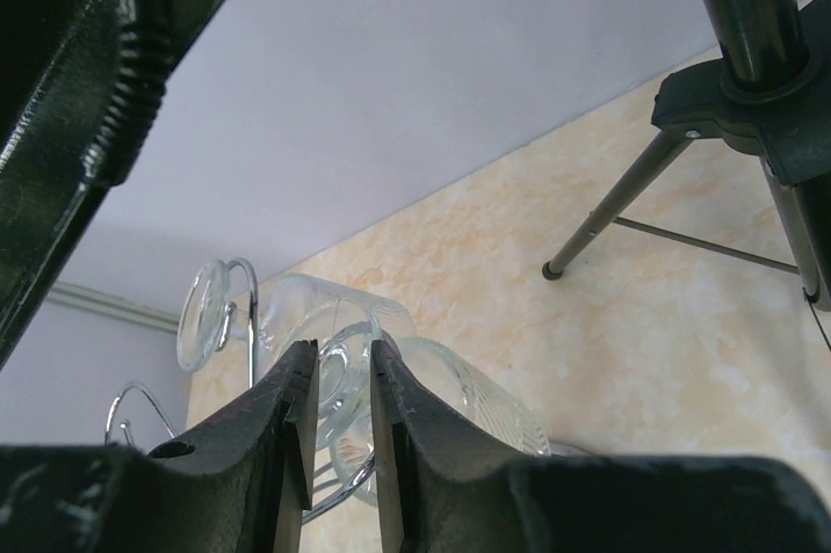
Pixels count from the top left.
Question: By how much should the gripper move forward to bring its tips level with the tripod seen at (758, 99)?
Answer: 7.0 cm

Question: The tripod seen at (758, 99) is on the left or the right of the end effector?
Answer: Right

